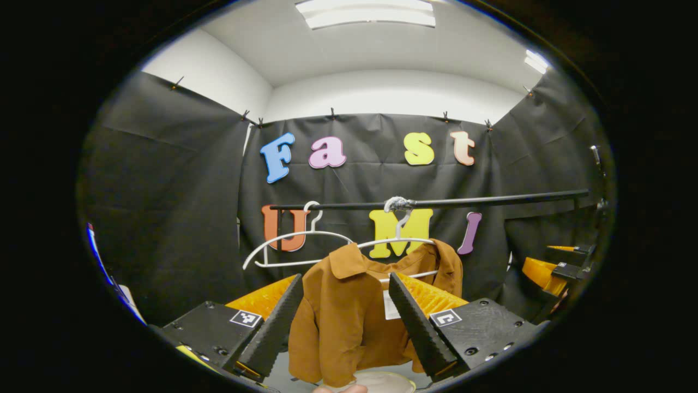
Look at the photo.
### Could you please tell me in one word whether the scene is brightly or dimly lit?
Brightly

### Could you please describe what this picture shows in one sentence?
A fisheye view shows a gripper with black and orange jaws in front of a brown garment and white hangers on a black rail, with colourful letters on a dark curtain behind.

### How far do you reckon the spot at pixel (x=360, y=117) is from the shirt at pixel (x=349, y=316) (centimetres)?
116.0

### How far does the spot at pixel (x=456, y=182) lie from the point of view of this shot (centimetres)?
84.8

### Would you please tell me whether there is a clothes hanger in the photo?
Yes, there is a clothes hanger in the photo.

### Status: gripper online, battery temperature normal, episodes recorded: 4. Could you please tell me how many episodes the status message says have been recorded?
4 episodes

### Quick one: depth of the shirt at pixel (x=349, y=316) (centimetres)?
26.4

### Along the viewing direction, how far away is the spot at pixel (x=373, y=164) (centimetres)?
95.1

